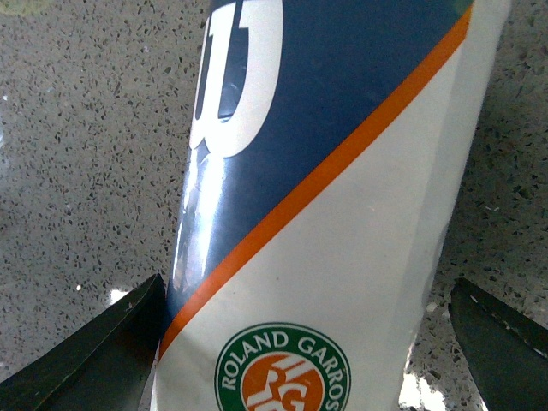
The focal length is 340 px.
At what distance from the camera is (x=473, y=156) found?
115 mm

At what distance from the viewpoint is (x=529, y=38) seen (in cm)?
10.7

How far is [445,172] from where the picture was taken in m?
0.07

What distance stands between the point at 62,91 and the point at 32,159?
1.70 inches

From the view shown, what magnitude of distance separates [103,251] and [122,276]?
17 mm

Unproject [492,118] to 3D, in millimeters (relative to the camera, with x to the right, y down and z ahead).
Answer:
(73, -30, 112)

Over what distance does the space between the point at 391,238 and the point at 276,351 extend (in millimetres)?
34

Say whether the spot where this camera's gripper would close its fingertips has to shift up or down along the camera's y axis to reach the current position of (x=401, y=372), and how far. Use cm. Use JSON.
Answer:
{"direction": "down", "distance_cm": 1.7}

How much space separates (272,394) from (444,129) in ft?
0.22

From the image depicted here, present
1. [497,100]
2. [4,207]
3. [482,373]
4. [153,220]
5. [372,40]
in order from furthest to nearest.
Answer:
[4,207]
[153,220]
[497,100]
[482,373]
[372,40]

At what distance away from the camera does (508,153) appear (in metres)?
0.11

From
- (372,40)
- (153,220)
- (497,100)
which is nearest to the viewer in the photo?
(372,40)

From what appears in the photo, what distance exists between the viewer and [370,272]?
2.75 inches

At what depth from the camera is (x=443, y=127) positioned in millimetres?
66

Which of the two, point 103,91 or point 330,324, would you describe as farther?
point 103,91

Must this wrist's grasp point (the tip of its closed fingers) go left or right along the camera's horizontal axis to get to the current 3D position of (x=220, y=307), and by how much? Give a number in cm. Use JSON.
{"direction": "left", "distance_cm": 2.0}

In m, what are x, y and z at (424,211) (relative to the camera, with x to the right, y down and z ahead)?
(0.031, 0.000, 0.070)

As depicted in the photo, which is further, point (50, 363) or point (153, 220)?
point (153, 220)

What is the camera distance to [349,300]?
2.78 inches

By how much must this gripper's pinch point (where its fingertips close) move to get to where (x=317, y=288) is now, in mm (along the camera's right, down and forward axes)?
(1, -6, -30)

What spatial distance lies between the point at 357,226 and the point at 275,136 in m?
0.02

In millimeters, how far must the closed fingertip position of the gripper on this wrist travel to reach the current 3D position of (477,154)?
75

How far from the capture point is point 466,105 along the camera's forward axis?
6.7 centimetres

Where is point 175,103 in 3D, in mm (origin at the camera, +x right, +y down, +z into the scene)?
(-45, -48, 154)

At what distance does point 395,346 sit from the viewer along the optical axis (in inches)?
3.02

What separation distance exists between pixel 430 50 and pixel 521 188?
0.246 feet

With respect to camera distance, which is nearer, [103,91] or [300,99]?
[300,99]
